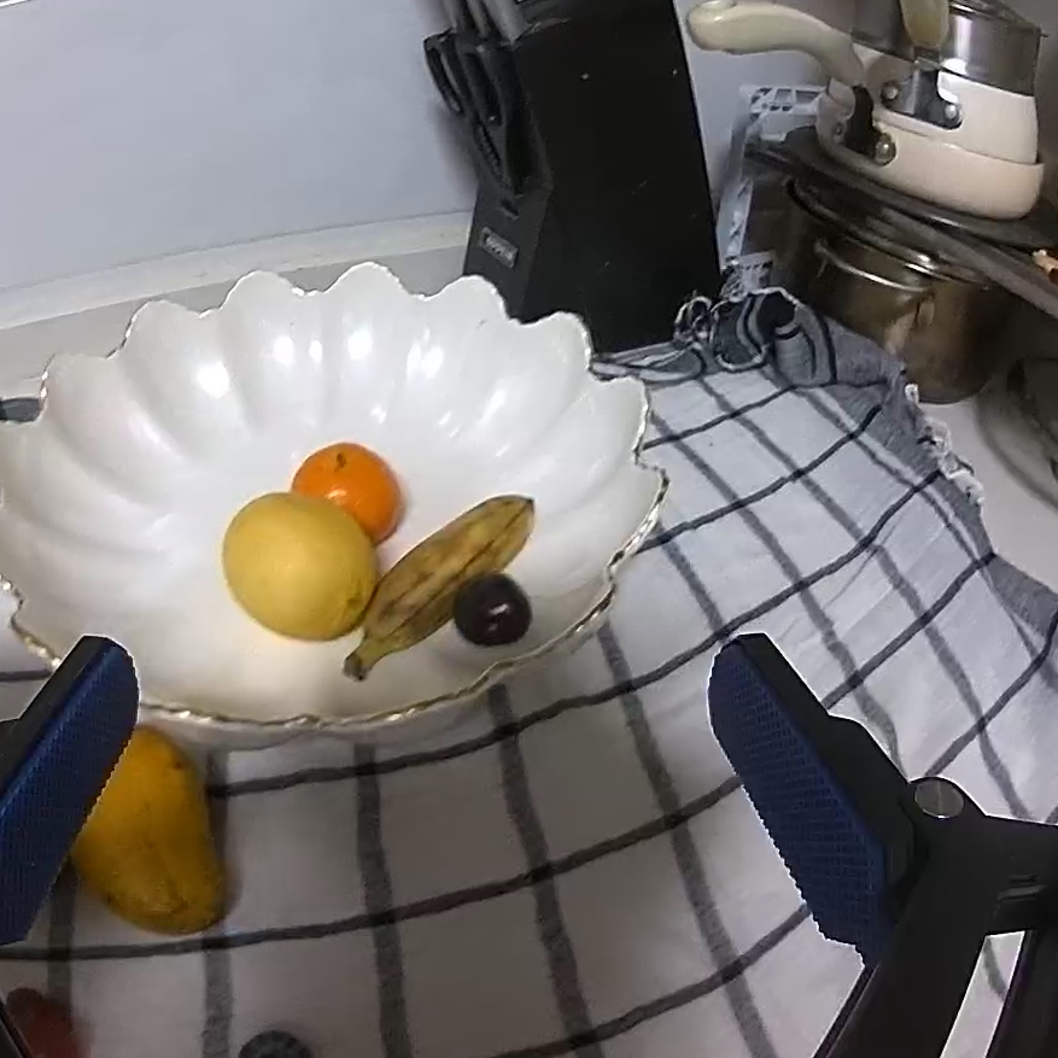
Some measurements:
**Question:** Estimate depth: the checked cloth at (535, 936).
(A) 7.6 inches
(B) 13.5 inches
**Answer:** (A)

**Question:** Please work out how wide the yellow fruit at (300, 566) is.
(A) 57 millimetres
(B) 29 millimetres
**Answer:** (A)

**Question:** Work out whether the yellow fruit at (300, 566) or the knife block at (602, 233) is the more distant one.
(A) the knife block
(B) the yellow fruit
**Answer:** (A)

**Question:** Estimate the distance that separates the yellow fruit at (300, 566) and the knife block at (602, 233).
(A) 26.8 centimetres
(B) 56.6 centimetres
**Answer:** (A)

